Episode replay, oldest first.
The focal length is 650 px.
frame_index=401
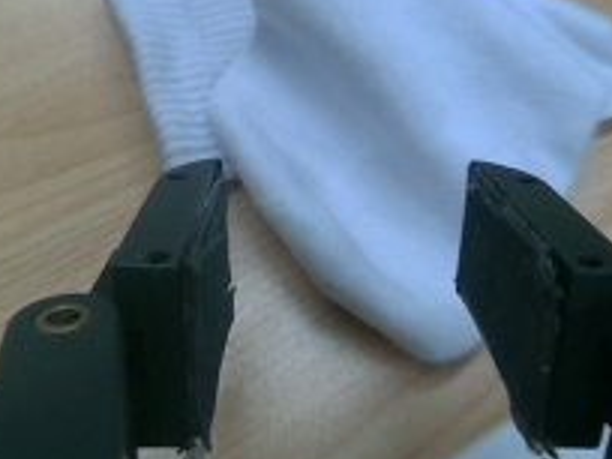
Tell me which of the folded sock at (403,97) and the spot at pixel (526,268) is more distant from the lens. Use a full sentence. Of the folded sock at (403,97) and the spot at pixel (526,268), the camera is farther from the folded sock at (403,97).
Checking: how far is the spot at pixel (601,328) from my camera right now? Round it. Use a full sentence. As far as I can tell, the spot at pixel (601,328) is 3 inches from the camera.
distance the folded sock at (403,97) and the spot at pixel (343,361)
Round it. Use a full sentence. The distance of the folded sock at (403,97) from the spot at pixel (343,361) is about 2 inches.
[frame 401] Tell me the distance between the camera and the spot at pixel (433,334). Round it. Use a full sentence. The estimated depth of the spot at pixel (433,334) from the camera is 5 inches.
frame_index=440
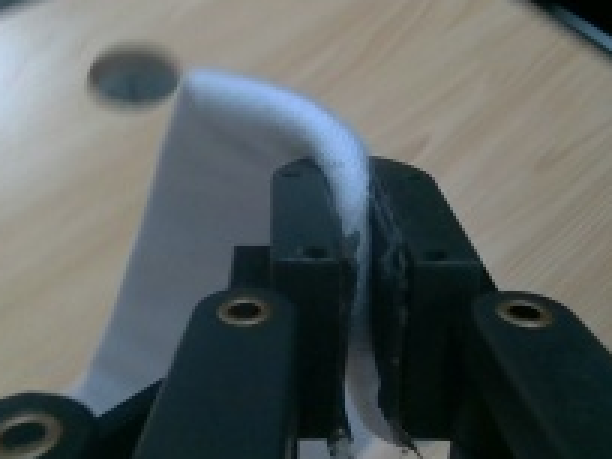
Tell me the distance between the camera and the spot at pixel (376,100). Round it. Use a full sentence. From where the picture was taken, the spot at pixel (376,100) is about 15 inches away.
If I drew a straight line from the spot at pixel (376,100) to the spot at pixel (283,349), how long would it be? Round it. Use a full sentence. Between the spot at pixel (376,100) and the spot at pixel (283,349), the distance is 12 inches.
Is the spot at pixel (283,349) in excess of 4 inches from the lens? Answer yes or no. No
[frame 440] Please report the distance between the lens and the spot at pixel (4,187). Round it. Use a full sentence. From where the picture was taken, the spot at pixel (4,187) is about 12 inches away.
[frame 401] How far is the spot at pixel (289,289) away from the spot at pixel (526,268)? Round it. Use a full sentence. The distance of the spot at pixel (289,289) from the spot at pixel (526,268) is about 3 inches.
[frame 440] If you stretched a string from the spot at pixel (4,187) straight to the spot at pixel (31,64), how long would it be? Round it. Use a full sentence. In the real scene, the spot at pixel (4,187) and the spot at pixel (31,64) are separated by 3 inches, point to point.
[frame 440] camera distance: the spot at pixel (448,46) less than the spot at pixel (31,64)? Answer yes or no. No
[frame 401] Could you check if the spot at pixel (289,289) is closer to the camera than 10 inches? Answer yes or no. Yes
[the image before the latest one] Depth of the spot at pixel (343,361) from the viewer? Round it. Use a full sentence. The spot at pixel (343,361) is at a depth of 5 inches.
